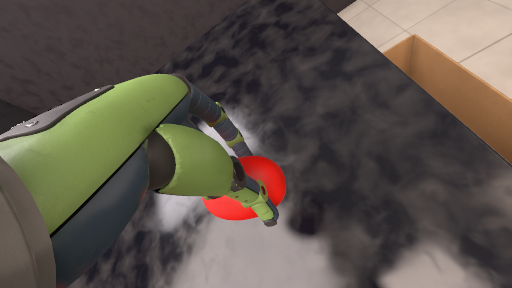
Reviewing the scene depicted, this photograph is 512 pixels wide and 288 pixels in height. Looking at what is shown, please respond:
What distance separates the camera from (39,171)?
0.154ft

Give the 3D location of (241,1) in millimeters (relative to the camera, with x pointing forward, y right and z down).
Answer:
(1230, -81, -795)

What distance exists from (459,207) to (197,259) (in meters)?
0.320

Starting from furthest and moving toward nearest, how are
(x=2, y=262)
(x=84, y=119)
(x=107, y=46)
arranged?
1. (x=107, y=46)
2. (x=84, y=119)
3. (x=2, y=262)

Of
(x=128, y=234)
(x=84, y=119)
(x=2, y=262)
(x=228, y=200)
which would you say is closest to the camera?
(x=2, y=262)

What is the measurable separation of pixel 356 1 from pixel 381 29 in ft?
1.087

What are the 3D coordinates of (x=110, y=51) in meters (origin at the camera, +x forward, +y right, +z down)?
(1.230, -0.812, -0.516)

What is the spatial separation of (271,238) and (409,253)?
0.148m

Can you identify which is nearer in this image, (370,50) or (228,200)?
(228,200)

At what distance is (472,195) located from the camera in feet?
0.693

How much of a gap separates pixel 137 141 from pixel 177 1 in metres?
1.352

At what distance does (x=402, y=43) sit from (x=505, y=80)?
0.491 m

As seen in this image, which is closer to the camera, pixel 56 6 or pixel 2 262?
pixel 2 262

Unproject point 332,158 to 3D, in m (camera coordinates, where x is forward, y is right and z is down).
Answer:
(0.290, 0.101, 0.019)

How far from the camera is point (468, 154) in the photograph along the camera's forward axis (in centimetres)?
22.6

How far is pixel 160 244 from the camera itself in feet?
1.199

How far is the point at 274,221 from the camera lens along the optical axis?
6.78 inches

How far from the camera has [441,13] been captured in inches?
43.97

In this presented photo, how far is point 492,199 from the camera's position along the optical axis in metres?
0.204

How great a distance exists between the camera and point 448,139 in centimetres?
23.9

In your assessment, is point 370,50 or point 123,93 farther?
point 370,50

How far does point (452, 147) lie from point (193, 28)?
135.3cm

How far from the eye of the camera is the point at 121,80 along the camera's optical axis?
1.376 metres
